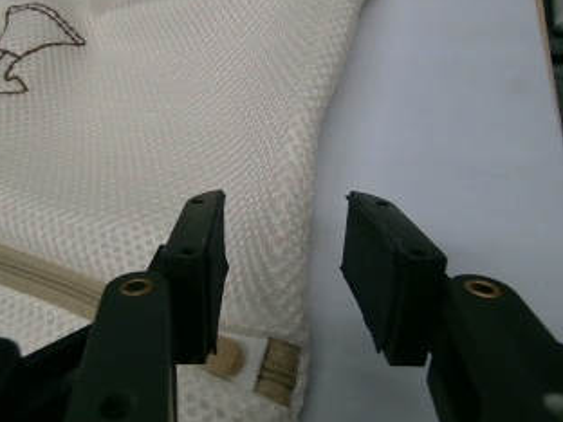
1. Could you tell me how far apart point (547, 64) and point (439, 98) really are? Use cm. Use a full sentence.
A straight line from point (547, 64) to point (439, 98) would be 5.4cm long.
2. Distance of point (248, 143) from the lens? Use cm. Use a full sentence.
The camera is separated from point (248, 143) by 17.7cm.
3. Check whether point (132, 231) lies at a greater depth than point (547, 64). (Y/N)
N.
4. Camera-to-point (507, 307) range? Use cm. Use a full sentence.
Point (507, 307) lies at roughly 6.8cm from the camera.
5. is point (138, 215) closer than 40cm to the camera
(Y/N)
Y.
6. I want to know how far point (547, 206) is from point (248, 143). Use cm. Use a full sentence.
The actual distance between point (547, 206) and point (248, 143) is close to 11.9cm.
7. What is the distance between the camera and point (547, 206)? Use cm. Use a full sentence.
The z-distance from the camera to point (547, 206) is 15.0cm.
8. Point (439, 98) is how far from the camera? Use cm. Use a full sentence.
The distance between the lens and point (439, 98) is 18.3cm.
